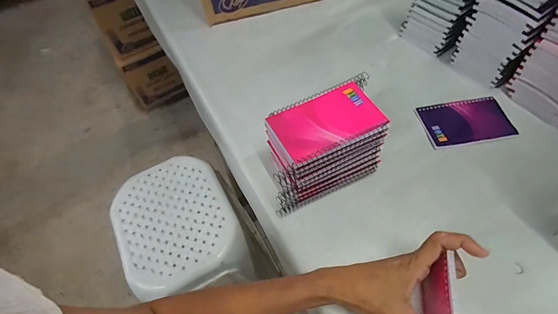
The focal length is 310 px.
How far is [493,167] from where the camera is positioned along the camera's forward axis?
1.422ft

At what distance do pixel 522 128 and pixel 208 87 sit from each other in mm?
522

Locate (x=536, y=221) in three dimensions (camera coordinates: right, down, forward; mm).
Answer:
(327, 81, 390)

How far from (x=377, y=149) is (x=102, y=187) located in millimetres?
1425

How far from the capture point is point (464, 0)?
0.514m

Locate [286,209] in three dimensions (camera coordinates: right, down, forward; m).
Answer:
(0.010, 0.070, 0.411)

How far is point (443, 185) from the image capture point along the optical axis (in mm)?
424

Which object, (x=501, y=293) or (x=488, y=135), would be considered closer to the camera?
(x=501, y=293)

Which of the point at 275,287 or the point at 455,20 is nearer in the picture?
the point at 275,287

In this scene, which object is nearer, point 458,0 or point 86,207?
point 458,0

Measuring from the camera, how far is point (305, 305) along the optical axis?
1.092 feet

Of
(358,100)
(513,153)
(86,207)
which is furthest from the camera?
(86,207)

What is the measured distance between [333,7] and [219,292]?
661mm

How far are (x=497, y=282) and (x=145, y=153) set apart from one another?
1450 mm

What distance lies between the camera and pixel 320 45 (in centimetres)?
64.8

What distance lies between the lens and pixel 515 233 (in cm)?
38.5

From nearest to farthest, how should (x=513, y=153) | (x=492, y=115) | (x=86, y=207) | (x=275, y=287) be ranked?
1. (x=275, y=287)
2. (x=513, y=153)
3. (x=492, y=115)
4. (x=86, y=207)

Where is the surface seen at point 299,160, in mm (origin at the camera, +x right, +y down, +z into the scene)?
(23, 3, 344)

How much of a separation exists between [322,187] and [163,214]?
461 millimetres

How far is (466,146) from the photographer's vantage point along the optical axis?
1.521 ft

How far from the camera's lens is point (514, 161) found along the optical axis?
1.432 ft

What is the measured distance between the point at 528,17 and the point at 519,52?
0.176 ft

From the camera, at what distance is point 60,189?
1539 millimetres
